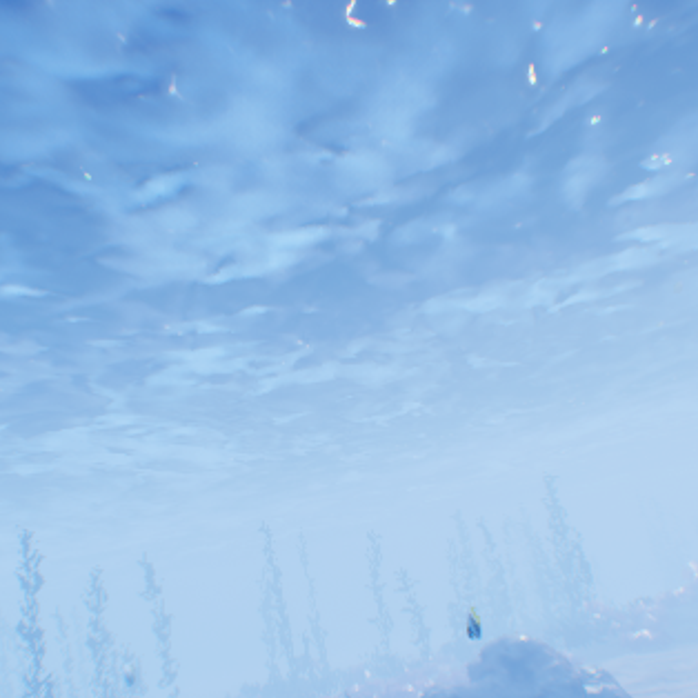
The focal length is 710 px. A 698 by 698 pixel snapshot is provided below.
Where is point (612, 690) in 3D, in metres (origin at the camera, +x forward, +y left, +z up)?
(16.09, -6.28, -8.17)

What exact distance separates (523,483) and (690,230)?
52.1 m

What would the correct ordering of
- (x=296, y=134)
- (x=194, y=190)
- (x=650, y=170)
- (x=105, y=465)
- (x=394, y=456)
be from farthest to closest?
1. (x=394, y=456)
2. (x=105, y=465)
3. (x=650, y=170)
4. (x=194, y=190)
5. (x=296, y=134)

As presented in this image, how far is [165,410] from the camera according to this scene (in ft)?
93.6

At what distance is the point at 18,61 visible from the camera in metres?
11.7

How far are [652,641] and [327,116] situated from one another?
2330cm

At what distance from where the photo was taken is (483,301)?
24.5 m

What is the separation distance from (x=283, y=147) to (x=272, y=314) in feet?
25.6

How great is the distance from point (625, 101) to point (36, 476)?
30180mm

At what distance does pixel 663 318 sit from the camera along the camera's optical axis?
2999 centimetres

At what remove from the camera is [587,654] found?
27.2 m

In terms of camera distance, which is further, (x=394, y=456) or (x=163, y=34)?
(x=394, y=456)

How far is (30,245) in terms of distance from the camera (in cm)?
1625

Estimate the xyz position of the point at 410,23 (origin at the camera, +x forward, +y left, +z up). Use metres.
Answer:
(12.74, -0.98, 5.23)

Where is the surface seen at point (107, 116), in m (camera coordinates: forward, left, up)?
(13.19, 4.28, 3.97)

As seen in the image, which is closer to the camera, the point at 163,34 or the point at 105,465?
the point at 163,34

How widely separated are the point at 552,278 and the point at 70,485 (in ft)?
88.6

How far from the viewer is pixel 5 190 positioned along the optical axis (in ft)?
47.2

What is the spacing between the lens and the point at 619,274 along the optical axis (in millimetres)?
24623

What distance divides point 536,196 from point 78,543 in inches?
1929

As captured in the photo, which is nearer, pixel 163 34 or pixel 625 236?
pixel 163 34

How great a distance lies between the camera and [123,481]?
38.4 meters

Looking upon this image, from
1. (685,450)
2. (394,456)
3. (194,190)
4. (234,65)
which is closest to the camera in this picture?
(234,65)
